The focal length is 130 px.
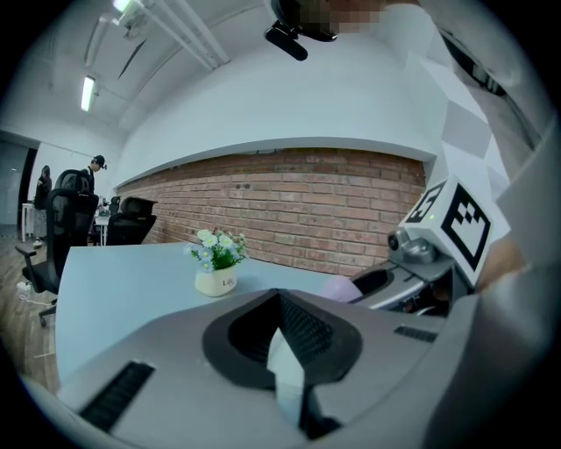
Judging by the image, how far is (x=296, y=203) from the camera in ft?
2.35

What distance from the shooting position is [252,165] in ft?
2.66

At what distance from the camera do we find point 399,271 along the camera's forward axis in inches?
3.87

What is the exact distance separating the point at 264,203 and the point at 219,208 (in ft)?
1.12

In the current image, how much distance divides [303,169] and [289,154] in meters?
0.14

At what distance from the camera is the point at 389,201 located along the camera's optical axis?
57.3cm

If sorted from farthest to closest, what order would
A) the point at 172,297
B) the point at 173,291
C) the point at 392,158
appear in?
1. the point at 392,158
2. the point at 173,291
3. the point at 172,297

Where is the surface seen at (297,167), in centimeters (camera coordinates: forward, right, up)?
(72.5, 9.8, 32.9)

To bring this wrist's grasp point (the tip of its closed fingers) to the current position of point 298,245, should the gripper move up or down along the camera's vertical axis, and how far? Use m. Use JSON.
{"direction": "down", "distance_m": 0.065}

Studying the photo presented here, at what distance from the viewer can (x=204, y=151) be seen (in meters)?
0.78

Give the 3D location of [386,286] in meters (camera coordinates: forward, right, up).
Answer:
(0.089, 0.090, -0.053)

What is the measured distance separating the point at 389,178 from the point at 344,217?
1.136 ft

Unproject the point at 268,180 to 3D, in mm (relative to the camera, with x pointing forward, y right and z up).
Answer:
(772, -72, 264)

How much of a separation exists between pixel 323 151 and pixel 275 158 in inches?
11.28

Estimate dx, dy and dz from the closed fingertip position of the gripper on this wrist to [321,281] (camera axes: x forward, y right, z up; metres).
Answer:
(0.418, 0.166, -0.192)

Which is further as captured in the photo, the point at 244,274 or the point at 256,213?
the point at 256,213

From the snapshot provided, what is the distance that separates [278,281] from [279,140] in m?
0.68

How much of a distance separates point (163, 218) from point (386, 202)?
1818 mm

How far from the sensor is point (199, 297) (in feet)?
0.96

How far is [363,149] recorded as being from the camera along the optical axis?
0.57m

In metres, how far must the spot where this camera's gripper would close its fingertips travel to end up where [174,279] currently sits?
0.45

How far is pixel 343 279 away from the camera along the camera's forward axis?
0.372ft

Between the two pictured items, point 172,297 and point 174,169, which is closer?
point 172,297

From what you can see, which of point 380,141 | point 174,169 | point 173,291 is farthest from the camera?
point 174,169

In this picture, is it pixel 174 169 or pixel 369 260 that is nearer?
pixel 369 260

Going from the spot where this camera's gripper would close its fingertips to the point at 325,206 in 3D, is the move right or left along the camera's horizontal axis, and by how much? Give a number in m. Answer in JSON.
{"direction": "right", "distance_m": 0.229}

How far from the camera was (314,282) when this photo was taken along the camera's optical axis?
0.50 meters
